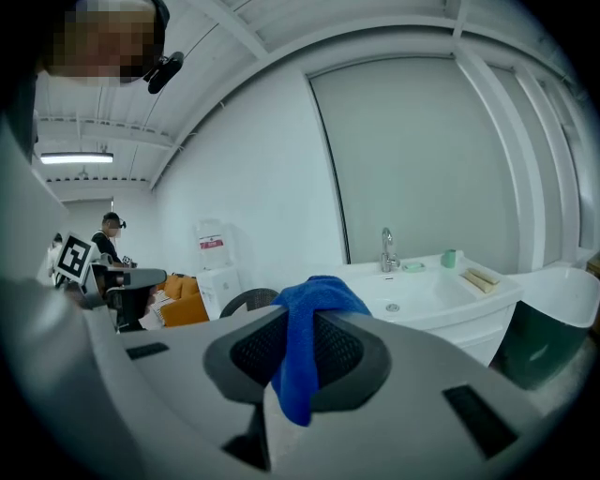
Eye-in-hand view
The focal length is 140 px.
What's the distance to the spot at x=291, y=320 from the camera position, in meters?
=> 0.096 m
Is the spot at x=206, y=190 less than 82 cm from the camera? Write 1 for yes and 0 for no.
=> 0
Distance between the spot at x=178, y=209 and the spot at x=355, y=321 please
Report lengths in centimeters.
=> 294.1 cm
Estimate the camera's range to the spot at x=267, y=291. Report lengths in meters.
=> 1.095 m
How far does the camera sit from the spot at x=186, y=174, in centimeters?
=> 177.2 cm
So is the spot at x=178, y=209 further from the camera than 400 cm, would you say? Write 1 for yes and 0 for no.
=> 0
